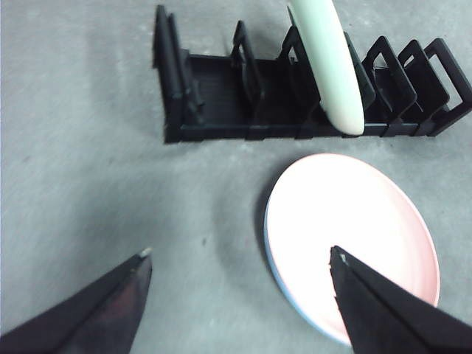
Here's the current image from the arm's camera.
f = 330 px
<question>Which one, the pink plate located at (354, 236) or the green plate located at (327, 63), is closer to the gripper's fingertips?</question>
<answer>green plate</answer>
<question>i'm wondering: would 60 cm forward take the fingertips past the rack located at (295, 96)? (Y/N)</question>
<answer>Y</answer>
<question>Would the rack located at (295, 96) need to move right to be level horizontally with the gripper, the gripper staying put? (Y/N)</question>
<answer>N</answer>
